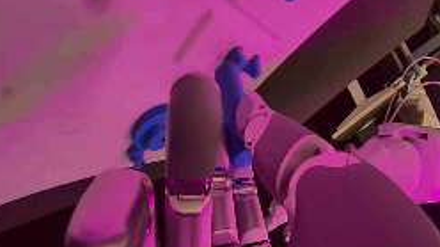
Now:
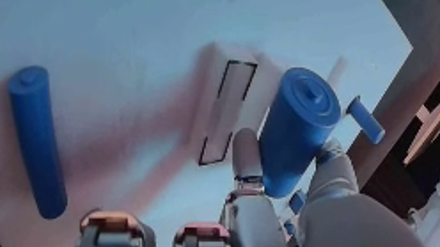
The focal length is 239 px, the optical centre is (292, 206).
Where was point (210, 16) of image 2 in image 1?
out of view
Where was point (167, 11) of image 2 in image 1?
out of view
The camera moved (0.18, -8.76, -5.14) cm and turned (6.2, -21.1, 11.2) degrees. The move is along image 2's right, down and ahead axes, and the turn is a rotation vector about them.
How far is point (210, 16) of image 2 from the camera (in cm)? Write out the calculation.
Same point in image 1: out of view, so can't triangulate
Estimated depth: about 8.7 cm
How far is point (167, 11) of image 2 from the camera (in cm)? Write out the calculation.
Same point in image 1: out of view, so can't triangulate
Estimated depth: about 7.3 cm
